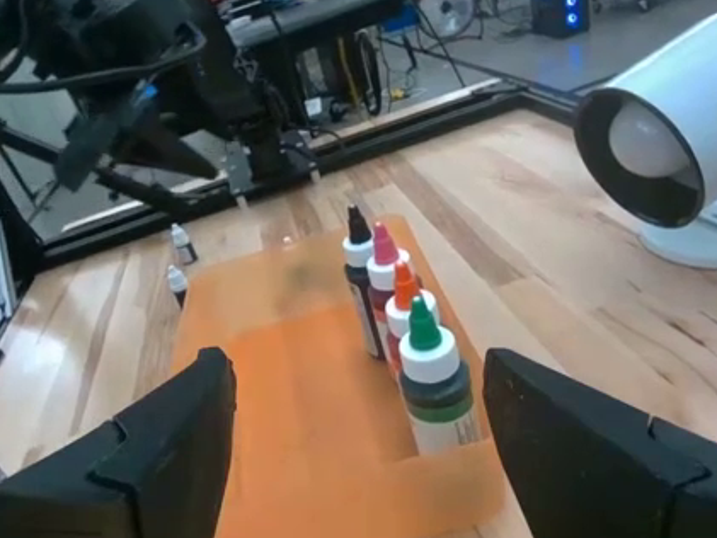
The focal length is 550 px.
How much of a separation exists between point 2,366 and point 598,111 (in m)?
0.594

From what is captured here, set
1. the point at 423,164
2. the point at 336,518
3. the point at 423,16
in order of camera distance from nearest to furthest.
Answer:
the point at 336,518, the point at 423,164, the point at 423,16

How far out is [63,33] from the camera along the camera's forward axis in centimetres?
35.0

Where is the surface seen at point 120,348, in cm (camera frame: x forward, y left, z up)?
(51.6, 23.1, -7.7)

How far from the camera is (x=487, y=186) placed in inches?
24.34

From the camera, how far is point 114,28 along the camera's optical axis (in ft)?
1.152

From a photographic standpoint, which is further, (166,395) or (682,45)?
(682,45)

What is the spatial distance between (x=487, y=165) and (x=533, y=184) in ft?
0.279

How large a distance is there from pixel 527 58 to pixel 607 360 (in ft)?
13.080

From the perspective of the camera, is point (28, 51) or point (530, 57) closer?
point (28, 51)

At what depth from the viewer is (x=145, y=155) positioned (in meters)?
0.402

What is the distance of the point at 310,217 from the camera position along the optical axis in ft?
2.195

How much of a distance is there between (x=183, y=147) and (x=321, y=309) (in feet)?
0.597

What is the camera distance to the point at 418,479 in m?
0.260

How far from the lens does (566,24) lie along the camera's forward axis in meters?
4.086

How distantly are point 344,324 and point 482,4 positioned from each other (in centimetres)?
504.4

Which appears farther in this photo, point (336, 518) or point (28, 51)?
point (28, 51)

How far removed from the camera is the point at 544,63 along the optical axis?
146.72 inches

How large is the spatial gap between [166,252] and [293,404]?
1.215 feet

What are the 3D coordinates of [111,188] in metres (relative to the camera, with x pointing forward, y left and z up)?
(0.704, 0.326, 0.106)

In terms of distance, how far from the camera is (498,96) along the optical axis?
2.657 ft

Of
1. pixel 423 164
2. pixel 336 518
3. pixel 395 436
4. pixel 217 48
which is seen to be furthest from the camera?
pixel 423 164

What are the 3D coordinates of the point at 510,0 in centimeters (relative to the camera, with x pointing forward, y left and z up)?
(476.8, -125.2, 224.1)
